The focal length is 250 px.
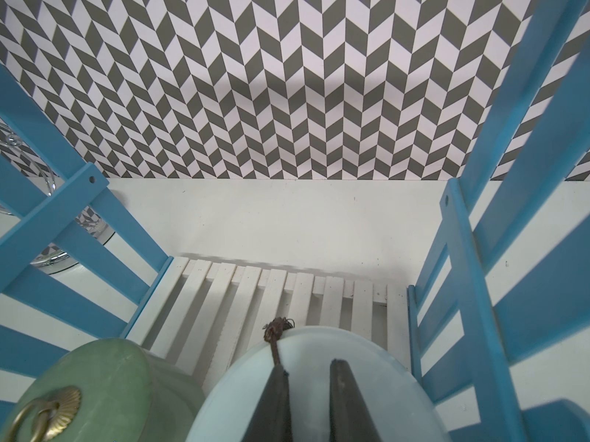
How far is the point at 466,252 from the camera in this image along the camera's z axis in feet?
0.408

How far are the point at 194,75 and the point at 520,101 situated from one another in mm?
336

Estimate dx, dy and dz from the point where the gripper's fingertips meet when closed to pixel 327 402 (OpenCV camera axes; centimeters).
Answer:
(0.5, -0.6, -2.3)

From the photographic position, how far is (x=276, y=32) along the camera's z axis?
0.913 feet

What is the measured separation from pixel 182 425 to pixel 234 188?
12.32 inches

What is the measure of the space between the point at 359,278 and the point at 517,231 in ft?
0.596

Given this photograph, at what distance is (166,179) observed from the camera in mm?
436

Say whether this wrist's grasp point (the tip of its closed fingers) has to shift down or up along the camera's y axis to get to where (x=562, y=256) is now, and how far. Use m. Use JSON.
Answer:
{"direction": "up", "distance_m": 0.044}

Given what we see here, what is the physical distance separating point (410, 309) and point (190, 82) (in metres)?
0.358

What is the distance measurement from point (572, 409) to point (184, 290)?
26.9 centimetres

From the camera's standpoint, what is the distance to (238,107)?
34.3cm

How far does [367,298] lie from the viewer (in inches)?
9.28

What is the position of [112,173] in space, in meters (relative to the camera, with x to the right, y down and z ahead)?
(-0.338, -0.081, 0.456)

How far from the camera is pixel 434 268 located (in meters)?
0.188

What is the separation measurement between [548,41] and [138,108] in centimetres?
42.5

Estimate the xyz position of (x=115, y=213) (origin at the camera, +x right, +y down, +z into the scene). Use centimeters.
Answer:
(-15.3, -0.5, 20.9)

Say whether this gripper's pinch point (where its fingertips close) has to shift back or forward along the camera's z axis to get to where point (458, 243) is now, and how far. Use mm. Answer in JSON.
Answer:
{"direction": "forward", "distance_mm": 42}

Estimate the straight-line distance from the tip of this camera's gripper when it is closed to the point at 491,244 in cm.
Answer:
9.9

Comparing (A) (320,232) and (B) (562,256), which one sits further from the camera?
(A) (320,232)

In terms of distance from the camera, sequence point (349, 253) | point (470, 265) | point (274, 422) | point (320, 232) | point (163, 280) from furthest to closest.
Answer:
point (320, 232) > point (349, 253) > point (163, 280) > point (470, 265) > point (274, 422)

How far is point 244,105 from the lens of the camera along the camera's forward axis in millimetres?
341

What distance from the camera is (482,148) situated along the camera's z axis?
132 millimetres

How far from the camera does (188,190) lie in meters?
0.411

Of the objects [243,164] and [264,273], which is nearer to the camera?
[264,273]

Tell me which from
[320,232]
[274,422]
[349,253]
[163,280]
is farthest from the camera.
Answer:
[320,232]

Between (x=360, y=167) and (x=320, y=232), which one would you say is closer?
(x=320, y=232)

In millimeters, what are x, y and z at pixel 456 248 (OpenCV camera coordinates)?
(89, 14, 137)
